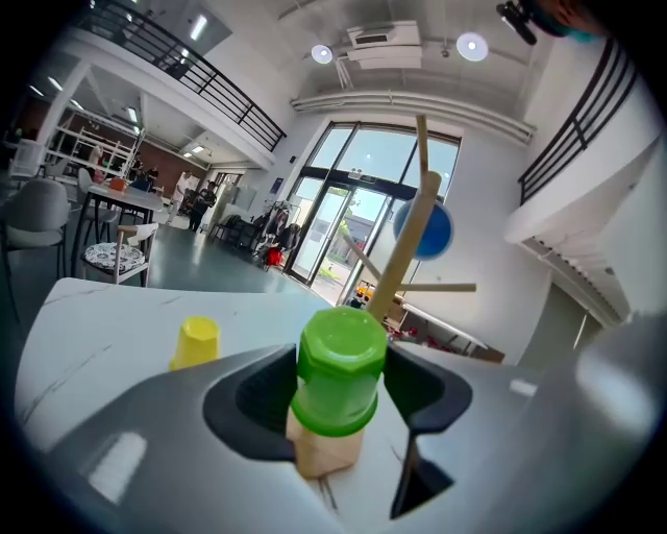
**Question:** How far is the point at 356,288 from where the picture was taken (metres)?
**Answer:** Around 2.896 metres.

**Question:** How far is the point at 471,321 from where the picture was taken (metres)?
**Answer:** Around 1.971 metres.

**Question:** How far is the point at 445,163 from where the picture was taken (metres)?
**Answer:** Around 2.567 metres.

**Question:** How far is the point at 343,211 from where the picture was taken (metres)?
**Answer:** Around 3.319 metres.

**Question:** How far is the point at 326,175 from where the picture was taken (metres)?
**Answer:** Around 3.533 metres.

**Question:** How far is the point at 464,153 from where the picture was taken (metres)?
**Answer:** Around 2.210 metres.

